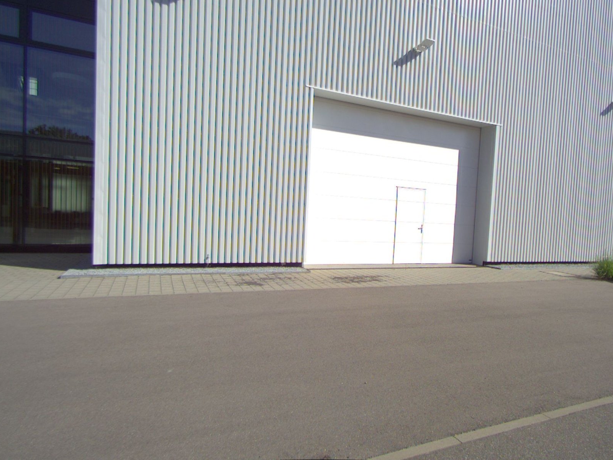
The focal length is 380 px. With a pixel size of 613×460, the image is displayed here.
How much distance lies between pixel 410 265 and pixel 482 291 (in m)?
3.08

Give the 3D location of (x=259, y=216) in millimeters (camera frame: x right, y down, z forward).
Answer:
(-1127, -306, 9156)

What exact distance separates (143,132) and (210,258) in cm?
294

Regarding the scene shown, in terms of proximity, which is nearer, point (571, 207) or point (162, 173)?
point (162, 173)

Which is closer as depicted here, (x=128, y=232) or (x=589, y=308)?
(x=589, y=308)

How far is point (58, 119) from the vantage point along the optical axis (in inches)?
421

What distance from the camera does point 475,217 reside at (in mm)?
12382

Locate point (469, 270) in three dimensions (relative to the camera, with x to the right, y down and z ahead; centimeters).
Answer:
(452, 109, 1025)

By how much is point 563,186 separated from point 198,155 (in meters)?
12.6

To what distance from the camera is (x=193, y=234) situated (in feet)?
28.2

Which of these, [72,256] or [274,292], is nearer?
[274,292]

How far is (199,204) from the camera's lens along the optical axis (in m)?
8.58

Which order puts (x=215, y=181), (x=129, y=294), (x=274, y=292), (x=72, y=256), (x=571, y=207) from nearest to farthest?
(x=129, y=294)
(x=274, y=292)
(x=215, y=181)
(x=72, y=256)
(x=571, y=207)

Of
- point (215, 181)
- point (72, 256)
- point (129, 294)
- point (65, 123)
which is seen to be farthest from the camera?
point (65, 123)

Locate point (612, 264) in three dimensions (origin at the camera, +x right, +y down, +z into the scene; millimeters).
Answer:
(8903, 962, 10566)

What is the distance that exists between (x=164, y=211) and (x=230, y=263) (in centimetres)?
187

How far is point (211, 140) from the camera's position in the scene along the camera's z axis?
863cm

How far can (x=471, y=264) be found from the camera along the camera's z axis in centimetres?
1158

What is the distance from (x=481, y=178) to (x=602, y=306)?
6.03 metres

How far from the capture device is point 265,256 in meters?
9.26

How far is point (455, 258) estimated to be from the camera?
1240 centimetres

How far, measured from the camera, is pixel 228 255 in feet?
29.4

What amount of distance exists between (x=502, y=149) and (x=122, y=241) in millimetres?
11318
